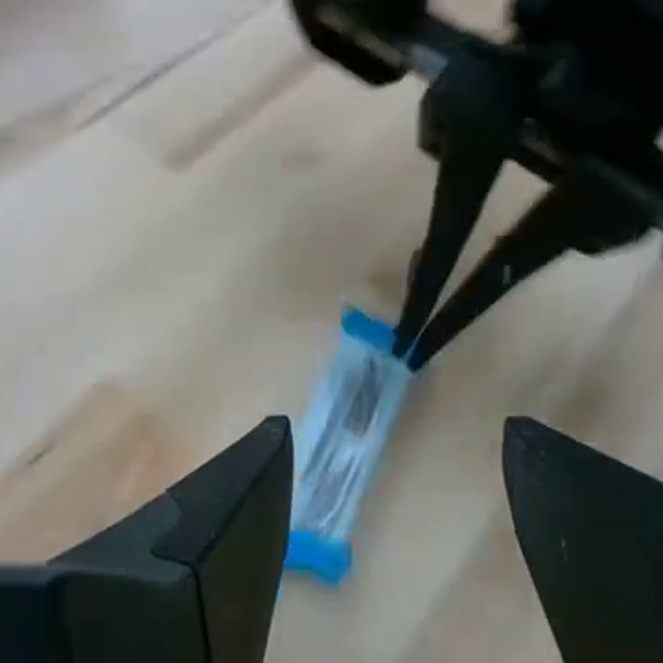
Does the blue-and-white candy bar sit on the left-hand side of the gripper in this picture? (yes/no)
Yes.
What's the distance to the blue-and-white candy bar from the camera position (inches)?
8.1 in.
